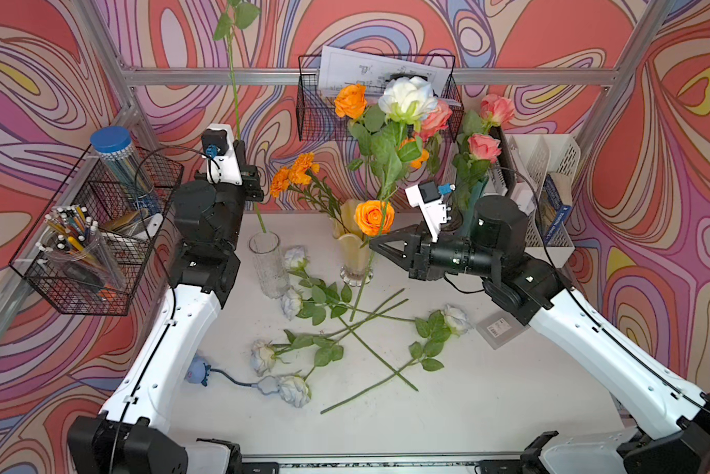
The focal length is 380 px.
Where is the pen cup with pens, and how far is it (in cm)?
(76, 248), 60.4 cm
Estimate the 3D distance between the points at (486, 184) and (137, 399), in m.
0.78
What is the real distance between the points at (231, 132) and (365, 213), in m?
0.26
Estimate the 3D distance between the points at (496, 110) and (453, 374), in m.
0.61
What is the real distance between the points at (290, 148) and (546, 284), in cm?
80.4
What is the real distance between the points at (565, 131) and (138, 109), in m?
1.14
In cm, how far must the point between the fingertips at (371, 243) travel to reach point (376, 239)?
1.6
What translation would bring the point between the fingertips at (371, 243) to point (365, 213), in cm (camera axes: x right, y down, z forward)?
-0.8, -5.3, 4.0
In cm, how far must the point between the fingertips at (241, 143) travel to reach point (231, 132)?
10.3
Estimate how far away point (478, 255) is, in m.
0.56
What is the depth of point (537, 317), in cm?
49.9
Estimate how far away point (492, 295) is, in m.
0.53
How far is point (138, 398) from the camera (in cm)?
41.7
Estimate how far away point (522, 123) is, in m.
1.03
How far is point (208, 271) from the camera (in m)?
0.53
